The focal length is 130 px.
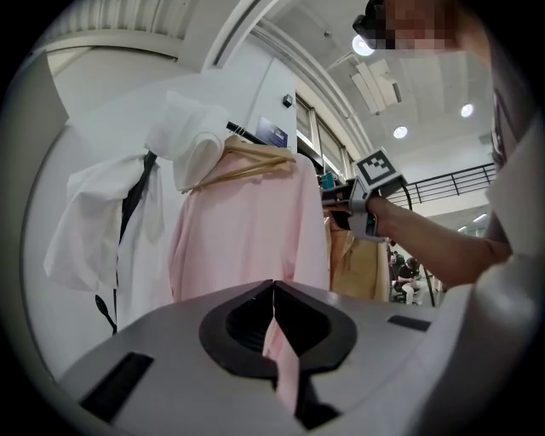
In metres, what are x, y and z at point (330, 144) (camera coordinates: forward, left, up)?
(3.078, -1.596, 2.033)

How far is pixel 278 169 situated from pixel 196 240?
28.0 cm

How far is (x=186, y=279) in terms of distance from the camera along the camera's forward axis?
29.3 centimetres

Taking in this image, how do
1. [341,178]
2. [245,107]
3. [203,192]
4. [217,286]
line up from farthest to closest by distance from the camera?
[341,178] → [245,107] → [203,192] → [217,286]

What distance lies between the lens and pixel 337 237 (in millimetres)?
743

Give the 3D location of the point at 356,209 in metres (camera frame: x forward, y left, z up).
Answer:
(0.206, -0.149, 0.015)

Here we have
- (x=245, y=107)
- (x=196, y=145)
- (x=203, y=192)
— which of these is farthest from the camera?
(x=245, y=107)

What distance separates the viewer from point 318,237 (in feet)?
0.62

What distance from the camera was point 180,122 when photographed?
22.0 centimetres

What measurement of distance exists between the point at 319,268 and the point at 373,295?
1.975 ft

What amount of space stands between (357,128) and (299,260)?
4.71 m

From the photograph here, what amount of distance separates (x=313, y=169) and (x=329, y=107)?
3.84m

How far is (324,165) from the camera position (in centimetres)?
199.0

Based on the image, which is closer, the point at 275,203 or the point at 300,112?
the point at 275,203

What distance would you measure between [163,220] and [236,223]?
0.15m

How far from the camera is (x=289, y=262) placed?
18.6 cm

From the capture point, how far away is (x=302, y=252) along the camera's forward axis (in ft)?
0.58

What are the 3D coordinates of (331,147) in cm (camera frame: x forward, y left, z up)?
(306.4, -160.1, 191.8)

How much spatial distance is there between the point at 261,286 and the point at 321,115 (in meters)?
4.01

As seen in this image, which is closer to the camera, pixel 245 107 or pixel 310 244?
pixel 310 244

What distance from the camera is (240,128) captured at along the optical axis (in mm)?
370

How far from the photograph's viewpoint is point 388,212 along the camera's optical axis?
181mm
